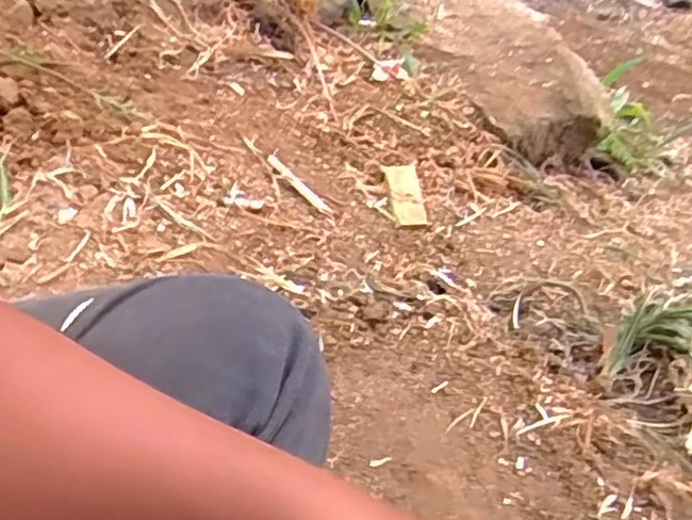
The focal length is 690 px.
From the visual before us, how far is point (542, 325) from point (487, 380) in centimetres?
10.4

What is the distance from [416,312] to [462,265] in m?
0.12

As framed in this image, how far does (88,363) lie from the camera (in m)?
0.29

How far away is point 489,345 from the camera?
63.5cm

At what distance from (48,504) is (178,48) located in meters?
0.70

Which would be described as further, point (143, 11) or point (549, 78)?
point (549, 78)

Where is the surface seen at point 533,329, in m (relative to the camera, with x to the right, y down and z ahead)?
(0.181, 0.067, 0.663)

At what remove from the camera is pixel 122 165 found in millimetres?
668

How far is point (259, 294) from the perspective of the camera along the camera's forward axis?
1.279 feet

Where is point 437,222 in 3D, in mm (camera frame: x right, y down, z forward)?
(103, -43, 779)

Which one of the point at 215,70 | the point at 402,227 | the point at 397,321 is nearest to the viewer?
the point at 397,321

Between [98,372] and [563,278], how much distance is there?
56.9 cm

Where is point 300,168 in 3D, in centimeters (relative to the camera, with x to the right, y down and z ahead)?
(-5.2, -10.4, 78.6)

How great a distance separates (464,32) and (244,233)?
55.6 cm

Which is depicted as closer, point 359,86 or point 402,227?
point 402,227

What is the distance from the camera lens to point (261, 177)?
29.31 inches

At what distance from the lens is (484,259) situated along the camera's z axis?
0.75m

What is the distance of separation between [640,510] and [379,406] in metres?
0.23

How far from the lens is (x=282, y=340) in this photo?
36.5 centimetres

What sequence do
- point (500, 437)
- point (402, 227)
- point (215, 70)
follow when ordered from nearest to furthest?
point (500, 437)
point (402, 227)
point (215, 70)

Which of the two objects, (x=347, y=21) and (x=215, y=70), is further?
(x=347, y=21)

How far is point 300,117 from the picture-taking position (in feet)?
2.75

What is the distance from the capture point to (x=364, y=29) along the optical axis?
1.03m
